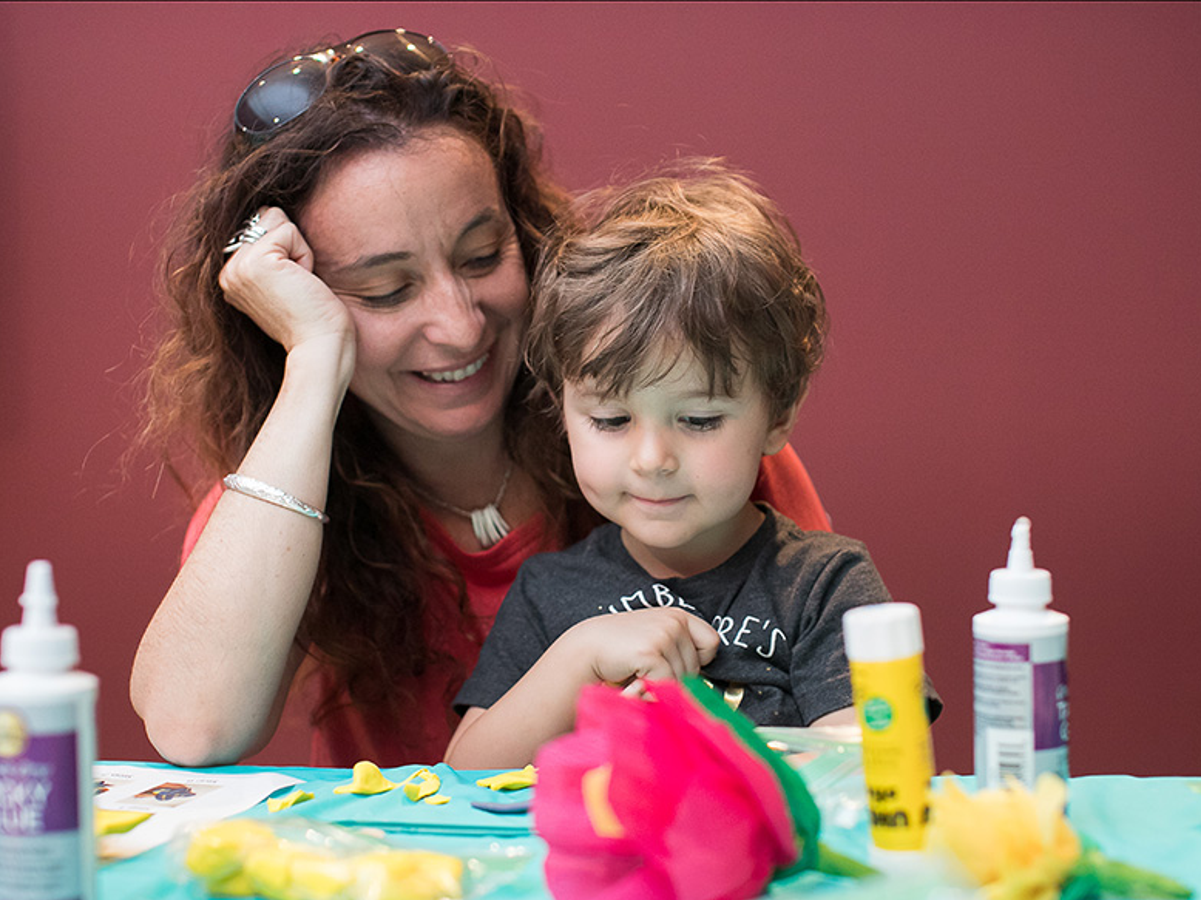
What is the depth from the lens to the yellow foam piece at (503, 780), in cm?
97.7
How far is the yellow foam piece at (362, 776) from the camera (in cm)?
96.7
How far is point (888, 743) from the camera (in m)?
0.723
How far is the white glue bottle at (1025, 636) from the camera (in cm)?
76.6
